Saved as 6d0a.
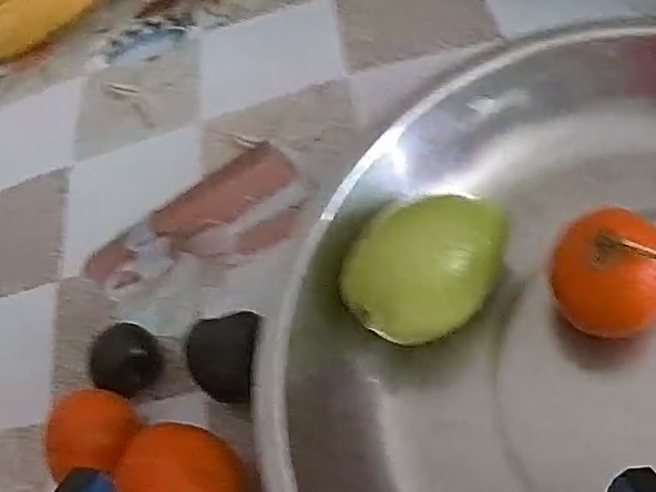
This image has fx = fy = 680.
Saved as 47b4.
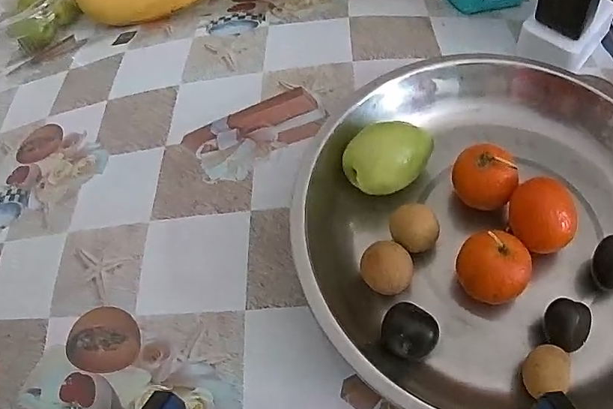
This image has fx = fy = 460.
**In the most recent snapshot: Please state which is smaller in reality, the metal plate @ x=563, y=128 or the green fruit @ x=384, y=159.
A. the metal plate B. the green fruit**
B.

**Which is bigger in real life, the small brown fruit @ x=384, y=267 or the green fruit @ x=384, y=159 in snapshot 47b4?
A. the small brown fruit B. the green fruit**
B.

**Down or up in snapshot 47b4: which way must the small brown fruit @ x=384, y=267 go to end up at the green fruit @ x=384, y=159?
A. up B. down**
A.

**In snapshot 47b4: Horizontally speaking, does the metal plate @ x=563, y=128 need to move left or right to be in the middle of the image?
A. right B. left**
B.

